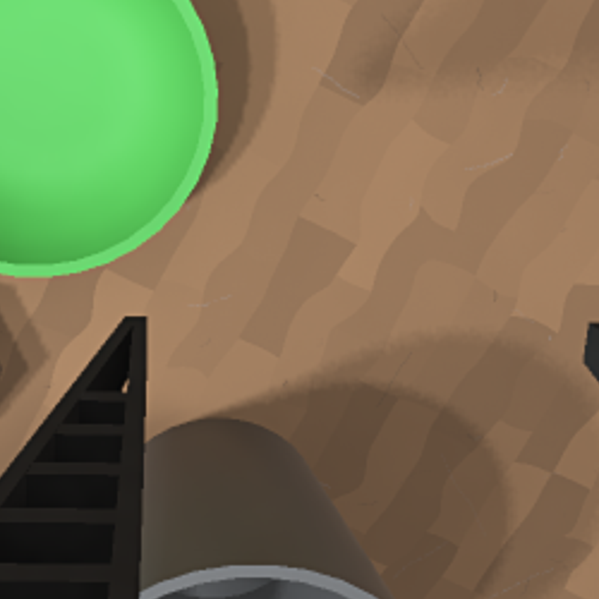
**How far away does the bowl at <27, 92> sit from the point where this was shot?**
21.7 centimeters.

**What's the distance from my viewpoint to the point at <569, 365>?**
It's about 27.8 centimeters away.

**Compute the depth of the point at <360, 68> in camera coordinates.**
Approximately 23.3 centimeters.

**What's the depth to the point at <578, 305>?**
Somewhere near 27.1 centimeters.

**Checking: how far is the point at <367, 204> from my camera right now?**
The point at <367, 204> sits about 24.8 centimeters away.

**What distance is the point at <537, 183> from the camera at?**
About 25.4 centimeters from the camera.

